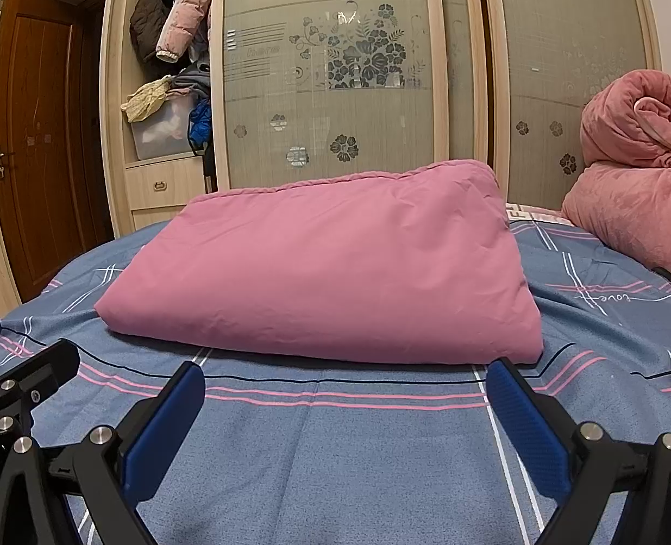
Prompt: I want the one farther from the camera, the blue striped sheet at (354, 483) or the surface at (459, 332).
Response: the surface at (459, 332)

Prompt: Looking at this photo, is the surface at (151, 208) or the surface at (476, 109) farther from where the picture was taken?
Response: the surface at (151, 208)

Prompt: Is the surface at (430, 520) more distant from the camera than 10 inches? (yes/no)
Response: no

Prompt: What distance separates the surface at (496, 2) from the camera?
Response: ~30.4 inches

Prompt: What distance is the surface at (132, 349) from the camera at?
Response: ~14.1 inches

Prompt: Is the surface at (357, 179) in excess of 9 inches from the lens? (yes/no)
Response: yes

